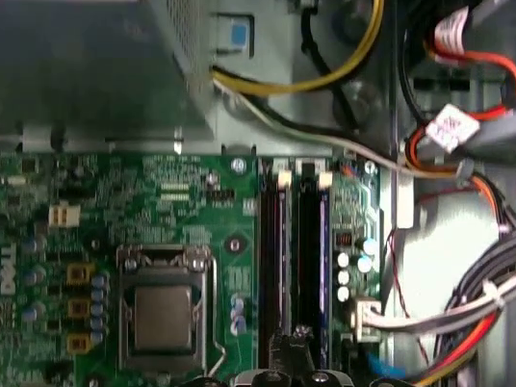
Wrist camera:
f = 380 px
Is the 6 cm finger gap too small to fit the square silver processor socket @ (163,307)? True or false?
False
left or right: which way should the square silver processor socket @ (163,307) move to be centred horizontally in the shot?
Right
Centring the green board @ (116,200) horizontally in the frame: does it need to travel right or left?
Right
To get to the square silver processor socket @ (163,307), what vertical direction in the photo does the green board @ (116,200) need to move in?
Down
